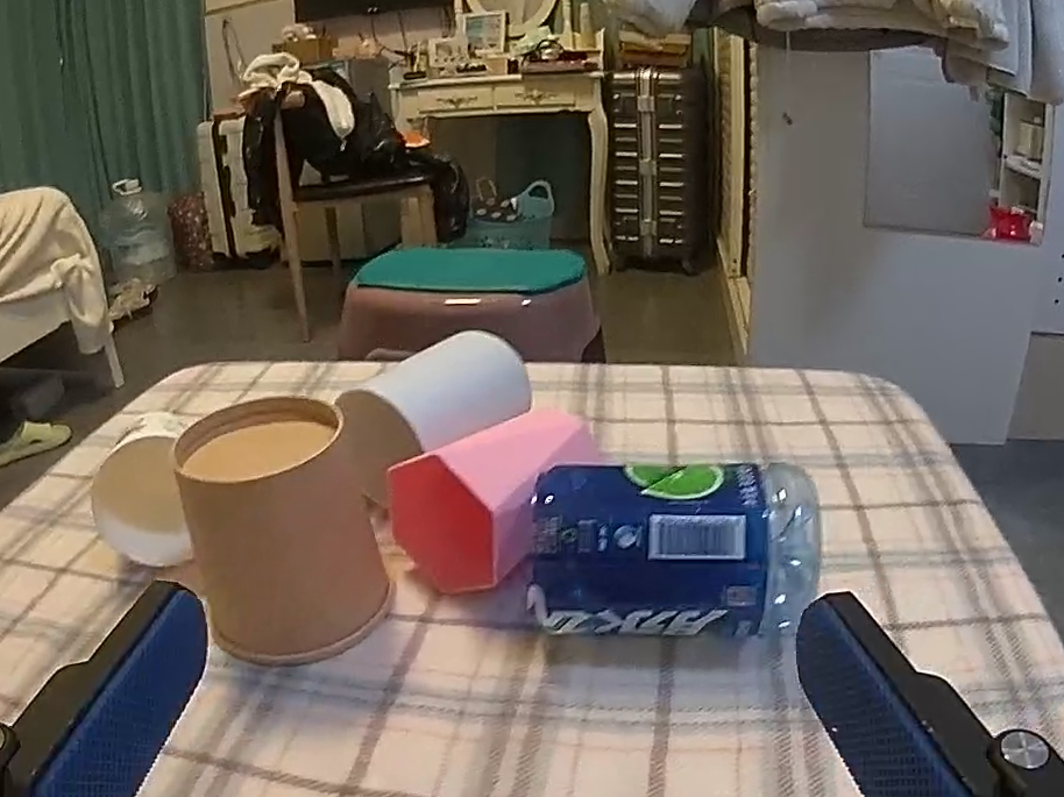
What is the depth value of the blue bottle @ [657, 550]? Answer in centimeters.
24.8 cm
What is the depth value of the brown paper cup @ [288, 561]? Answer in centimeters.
25.9 cm
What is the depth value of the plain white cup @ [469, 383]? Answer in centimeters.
37.8 cm
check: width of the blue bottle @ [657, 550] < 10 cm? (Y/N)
Y
